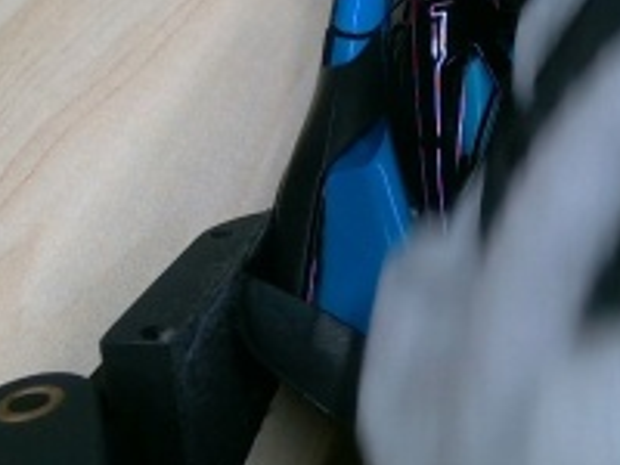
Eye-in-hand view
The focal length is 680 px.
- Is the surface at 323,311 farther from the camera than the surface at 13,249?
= No
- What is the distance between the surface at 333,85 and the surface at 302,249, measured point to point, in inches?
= 1.0
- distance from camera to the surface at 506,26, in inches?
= 3.3
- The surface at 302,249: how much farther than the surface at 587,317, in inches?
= 1.4
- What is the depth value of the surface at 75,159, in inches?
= 5.2
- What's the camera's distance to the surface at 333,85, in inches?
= 3.6
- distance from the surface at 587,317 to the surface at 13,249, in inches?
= 4.1
